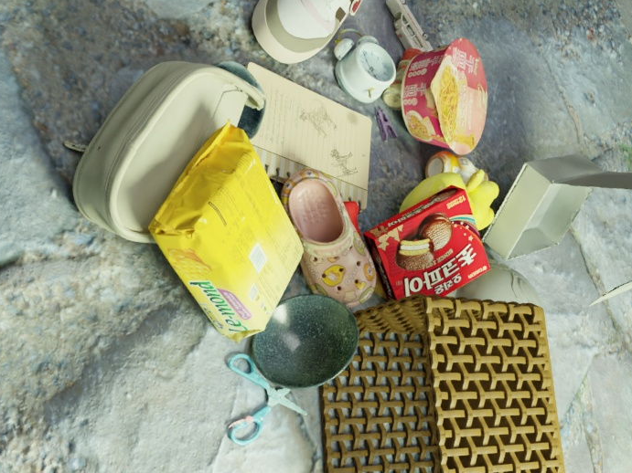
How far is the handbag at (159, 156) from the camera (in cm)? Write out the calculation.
Edge pixels: (225, 68), (96, 225)
Actual span ≈ 24.0 cm
Span in pixels = √((225 - 96)² + (225 - 68)²) = 203 px
Focal length ≈ 840 px
Distance = focal length · actual span / span in pixels = 840 · 24.0 / 203 = 99.3 cm
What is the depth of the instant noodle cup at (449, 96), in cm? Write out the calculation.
Edge pixels: (457, 38), (457, 154)
Actual span ≈ 18.2 cm
Span in pixels = 154 - 38 = 116 px
Distance = focal length · actual span / span in pixels = 840 · 18.2 / 116 = 131.8 cm
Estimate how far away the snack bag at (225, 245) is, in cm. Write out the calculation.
Edge pixels: (186, 166), (278, 304)
Actual span ≈ 19.5 cm
Span in pixels = √((278 - 186)² + (304 - 166)²) = 166 px
Distance = focal length · actual span / span in pixels = 840 · 19.5 / 166 = 98.7 cm
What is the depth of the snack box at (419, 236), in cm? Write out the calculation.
Edge pixels: (377, 270), (478, 232)
Actual span ≈ 15.3 cm
Span in pixels = √((478 - 377)² + (270 - 232)²) = 108 px
Distance = focal length · actual span / span in pixels = 840 · 15.3 / 108 = 119.0 cm
